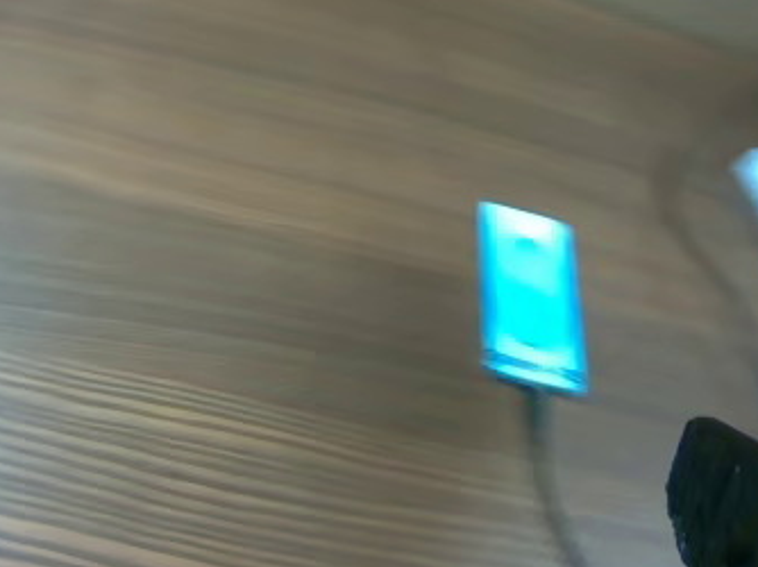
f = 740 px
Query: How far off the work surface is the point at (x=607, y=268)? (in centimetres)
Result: 0.0cm.
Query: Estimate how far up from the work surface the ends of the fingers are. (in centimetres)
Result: 32.6cm.
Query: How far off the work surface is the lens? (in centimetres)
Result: 42.0cm.
